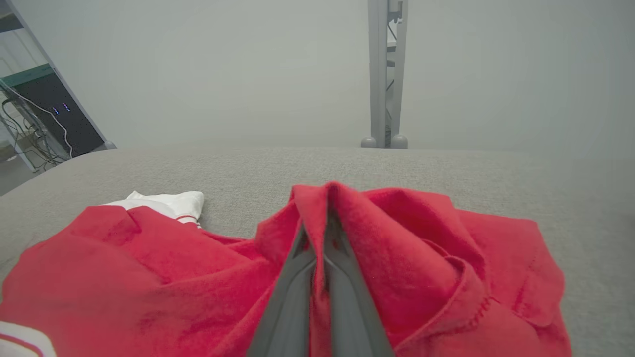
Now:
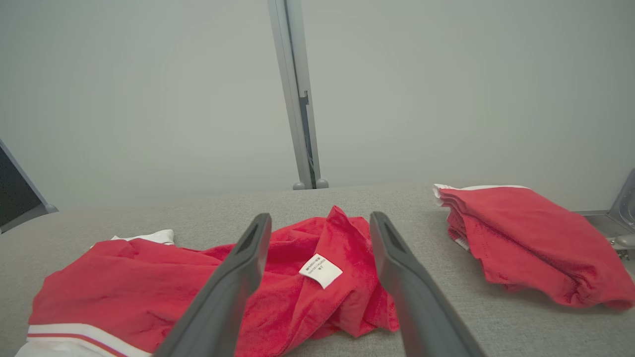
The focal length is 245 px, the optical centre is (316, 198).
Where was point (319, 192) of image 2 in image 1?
[415, 154]
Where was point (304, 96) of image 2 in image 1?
[397, 10]
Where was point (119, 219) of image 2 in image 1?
[151, 167]
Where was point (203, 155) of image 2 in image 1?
[256, 95]
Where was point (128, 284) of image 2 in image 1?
[103, 300]
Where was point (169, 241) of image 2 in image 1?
[192, 213]
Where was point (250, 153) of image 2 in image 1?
[311, 95]
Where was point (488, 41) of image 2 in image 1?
out of view
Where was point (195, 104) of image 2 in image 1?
[248, 25]
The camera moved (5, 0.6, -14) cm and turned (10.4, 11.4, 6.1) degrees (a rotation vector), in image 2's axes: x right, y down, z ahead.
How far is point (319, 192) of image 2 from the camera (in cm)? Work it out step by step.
Same point in image 1: (415, 154)
Lens distortion: small
Without the rotation = (415, 154) rotated by (-10.4, -11.4, -6.1) degrees = (358, 193)
Disparity in x = 358 - 319 = 39 px
Pixels from centre = 358 - 316 = 42 px
Depth = (focal length · move right - pixels from centre · move ahead) / disparity = (245 · 5 - 42 · (-14)) / 39 = (1225 - (-588)) / 39 = 1813 / 39 = 46.5 cm
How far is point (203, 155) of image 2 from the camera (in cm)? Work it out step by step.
Same point in image 1: (256, 95)
Lens distortion: small
Without the rotation = (256, 95) rotated by (-10.4, -11.4, -6.1) degrees = (197, 148)
Disparity in y = 148 - 155 = -7 px, too small to triangulate
Estimated depth ≈ 75.6 cm
